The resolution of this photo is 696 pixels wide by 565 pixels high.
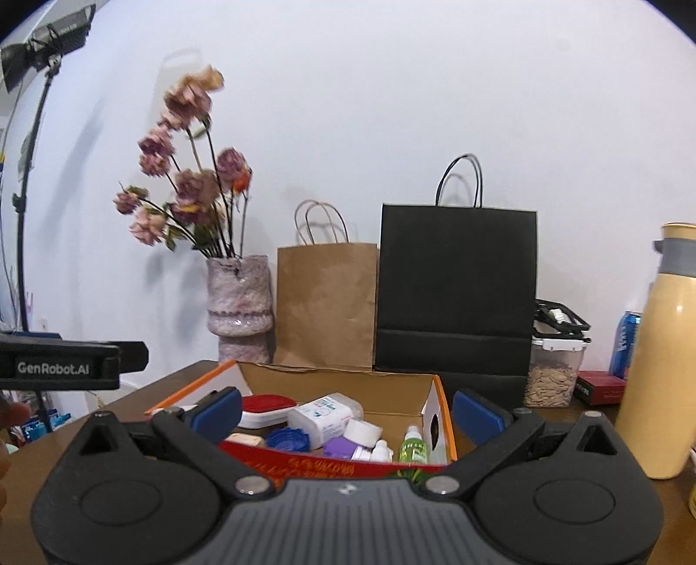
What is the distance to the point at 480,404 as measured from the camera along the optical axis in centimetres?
11.1

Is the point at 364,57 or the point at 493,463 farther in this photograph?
the point at 364,57

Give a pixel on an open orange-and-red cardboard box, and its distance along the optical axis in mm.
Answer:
(444, 404), 360 mm

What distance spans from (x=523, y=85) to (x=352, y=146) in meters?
0.396

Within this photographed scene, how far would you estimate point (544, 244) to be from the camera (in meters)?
0.523

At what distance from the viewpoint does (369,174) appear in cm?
58.6

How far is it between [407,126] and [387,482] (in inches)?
25.32

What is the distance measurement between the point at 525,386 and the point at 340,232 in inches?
17.28

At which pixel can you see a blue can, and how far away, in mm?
(624, 343), 468 mm

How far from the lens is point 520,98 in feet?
1.567

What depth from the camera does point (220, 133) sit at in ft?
2.132

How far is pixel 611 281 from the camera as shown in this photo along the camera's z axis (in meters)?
0.494

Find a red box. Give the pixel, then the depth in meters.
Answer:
(603,387), 0.432 meters

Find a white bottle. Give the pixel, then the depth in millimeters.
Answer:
(324, 413), 397 millimeters

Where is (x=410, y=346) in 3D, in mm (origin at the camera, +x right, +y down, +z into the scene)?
(96, 51, 504)

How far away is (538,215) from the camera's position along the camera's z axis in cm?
51.7

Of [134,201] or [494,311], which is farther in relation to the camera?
[134,201]

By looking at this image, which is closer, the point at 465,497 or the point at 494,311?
the point at 465,497

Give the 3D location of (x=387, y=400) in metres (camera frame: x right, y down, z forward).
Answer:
(0.058, 0.133, 0.480)

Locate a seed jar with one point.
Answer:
(553, 374)

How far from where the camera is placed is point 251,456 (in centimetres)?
27.5

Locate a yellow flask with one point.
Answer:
[661, 361]

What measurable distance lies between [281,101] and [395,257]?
1.518 feet
